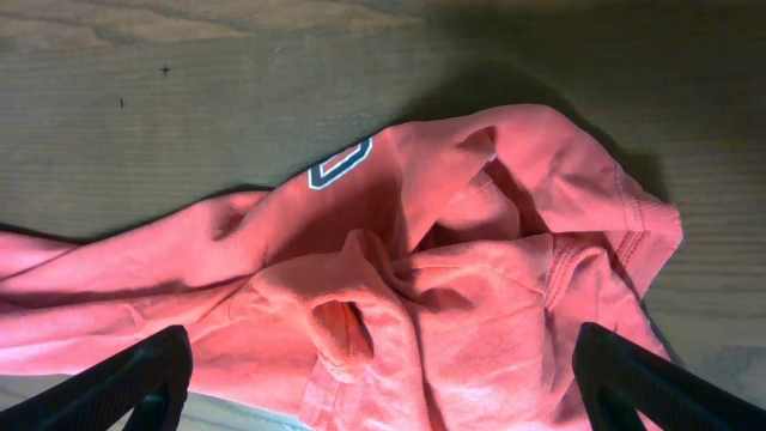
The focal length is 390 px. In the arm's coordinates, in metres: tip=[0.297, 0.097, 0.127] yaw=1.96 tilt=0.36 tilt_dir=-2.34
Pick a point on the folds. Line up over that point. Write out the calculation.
Folds: at (455, 287)
Spot straight below the gripper: (408, 268)
Gap right in the image ≈ 0.022 m
Gap up in the image ≈ -0.010 m
Image right, in the arm's axes = (cos(yaw), sin(yaw)) = (cos(1.96), sin(1.96)) = (-0.379, 0.925)
Image up, in the arm's axes = (-sin(yaw), cos(yaw)) = (-0.925, -0.379)
Move = gap right × image right + gap up × image up = 0.022 × (-0.379, 0.925) + (-0.010) × (-0.925, -0.379) = (0.001, 0.024) m
New position = tip + move = (0.297, 0.097) + (0.001, 0.024) = (0.298, 0.121) m
Length of the move = √(0.001² + 0.024²) = 0.024 m
Lined up before moving (within 0.02 m)? 0.024 ≥ 0.02, so no
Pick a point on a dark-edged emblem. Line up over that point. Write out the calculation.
Dark-edged emblem: at (338, 165)
Spot straight below the gripper: (408, 268)
Gap right in the image ≈ -0.044 m
Gap up in the image ≈ 0.048 m
Image right, in the arm's axes = (cos(yaw), sin(yaw)) = (cos(1.96), sin(1.96)) = (-0.379, 0.925)
Image up, in the arm's axes = (-sin(yaw), cos(yaw)) = (-0.925, -0.379)
Move = gap right × image right + gap up × image up = -0.044 × (-0.379, 0.925) + 0.048 × (-0.925, -0.379) = (-0.028, -0.059) m
New position = tip + move = (0.297, 0.097) + (-0.028, -0.059) = (0.269, 0.038) m
Length of the move = √((-0.028)² + (-0.059)²) = 0.065 m
Lined up before moving (within 0.02 m)? 0.065 ≥ 0.02, so no
